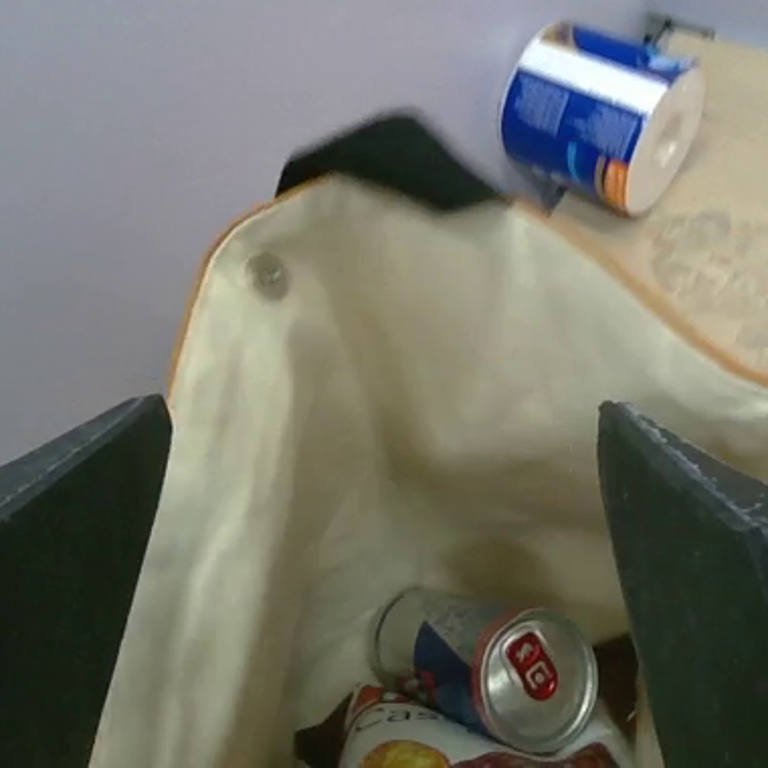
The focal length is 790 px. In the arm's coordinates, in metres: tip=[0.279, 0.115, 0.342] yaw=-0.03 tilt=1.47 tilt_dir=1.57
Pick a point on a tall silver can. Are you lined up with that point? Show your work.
Tall silver can: pixel (500, 665)
Where the gripper would land if lowered vertically: (509, 643)
Offset right in the image ≈ -0.005 m
Offset up in the image ≈ -0.007 m
Image right, in the arm's axes = (cos(yaw), sin(yaw)) = (cos(-0.03), sin(-0.03)) = (1.000, -0.030)
Image up, in the arm's axes = (-sin(yaw), cos(yaw)) = (0.030, 1.000)
Move = offset right × image right + offset up × image up = -0.005 × (1.000, -0.030) + (-0.007) × (0.030, 1.000) = (-0.005, -0.007) m
Target = tip + move = (0.279, 0.115) + (-0.005, -0.007) = (0.274, 0.108) m
Distance to move = √((-0.005)² + (-0.007)²) = 0.009 m
Lined up (within 0.02 m)? 0.009 < 0.02, so yes
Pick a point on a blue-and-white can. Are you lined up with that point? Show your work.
Blue-and-white can: pixel (605, 118)
Where the gripper would land if lowered vertically: (509, 643)
Offset right in the image ≈ 0.077 m
Offset up in the image ≈ 0.306 m
Image right, in the arm's axes = (cos(yaw), sin(yaw)) = (cos(-0.03), sin(-0.03)) = (1.000, -0.030)
Image up, in the arm's axes = (-sin(yaw), cos(yaw)) = (0.030, 1.000)
Move = offset right × image right + offset up × image up = 0.077 × (1.000, -0.030) + 0.306 × (0.030, 1.000) = (0.086, 0.304) m
Target = tip + move = (0.279, 0.115) + (0.086, 0.304) = (0.365, 0.419) m
Distance to move = √(0.086² + 0.304²) = 0.316 m
Lined up (within 0.02 m)? 0.316 ≥ 0.02, so no
